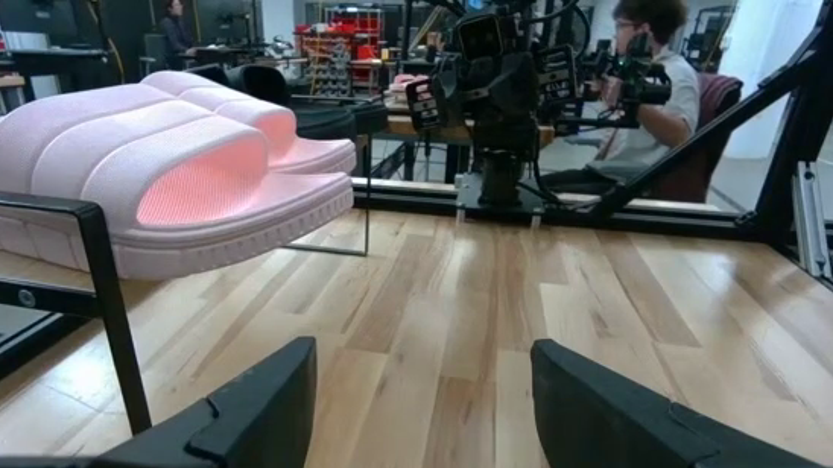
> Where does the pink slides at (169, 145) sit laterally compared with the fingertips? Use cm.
left by 9.9 cm
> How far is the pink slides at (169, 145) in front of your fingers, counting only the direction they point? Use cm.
11.0 cm
